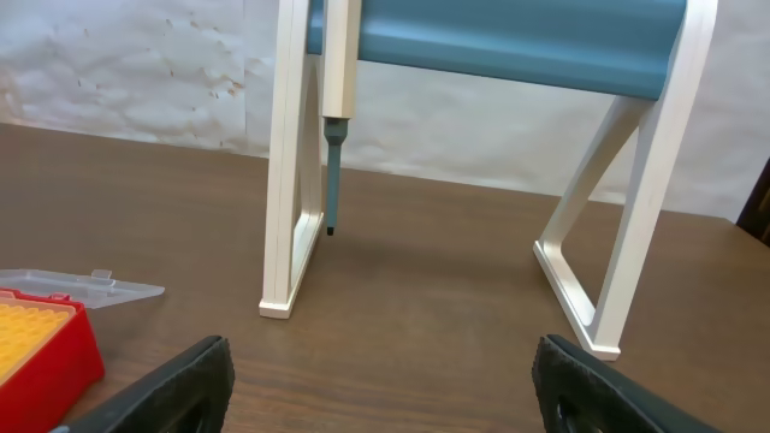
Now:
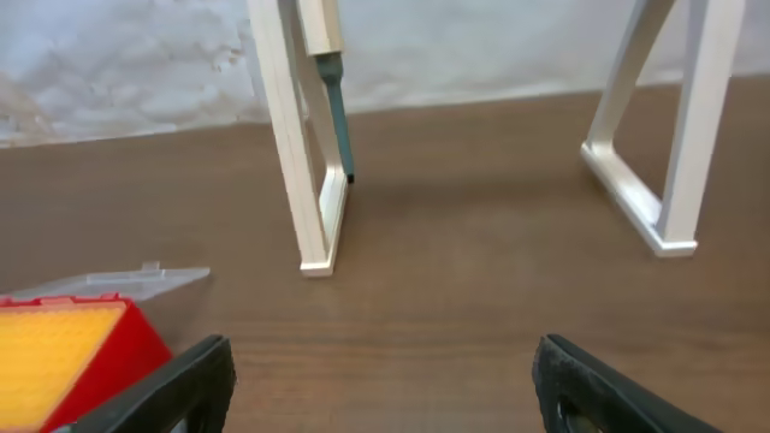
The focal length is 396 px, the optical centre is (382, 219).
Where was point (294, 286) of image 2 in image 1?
[248, 323]
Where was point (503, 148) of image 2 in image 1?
[467, 229]
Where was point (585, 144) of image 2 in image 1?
[538, 242]
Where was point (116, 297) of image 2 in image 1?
[65, 300]
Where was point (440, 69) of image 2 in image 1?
[423, 146]
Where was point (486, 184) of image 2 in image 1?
[447, 260]
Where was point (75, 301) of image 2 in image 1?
[18, 296]
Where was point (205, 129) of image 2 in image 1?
[185, 147]
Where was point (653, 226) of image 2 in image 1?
[586, 328]
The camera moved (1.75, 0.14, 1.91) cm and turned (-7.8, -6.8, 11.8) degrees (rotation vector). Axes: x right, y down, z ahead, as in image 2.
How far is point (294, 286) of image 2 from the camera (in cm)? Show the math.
In image 1: (248, 323)
Lens distortion: small
With the camera's turn undone = (248, 323) rotated by (7.8, 6.8, -11.8) degrees = (318, 284)
Disparity in x = 318 - 294 = 24 px
Pixels from centre = 318 - 382 = -64 px
Depth = (focal length × move right - pixels from centre × move ahead) / disparity = (396 × 1.75 - (-64) × 1.91) / 24 = (693 - (-122.24)) / 24 = 815.24 / 24 = 34.0 cm
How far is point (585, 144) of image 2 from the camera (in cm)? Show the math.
In image 1: (538, 242)
Lens distortion: small
With the camera's turn undone = (538, 242) rotated by (7.8, 6.8, -11.8) degrees = (592, 148)
Disparity in x = 592 - 585 = 7 px, too small to triangulate
Depth by eye ≈ 41.9 cm
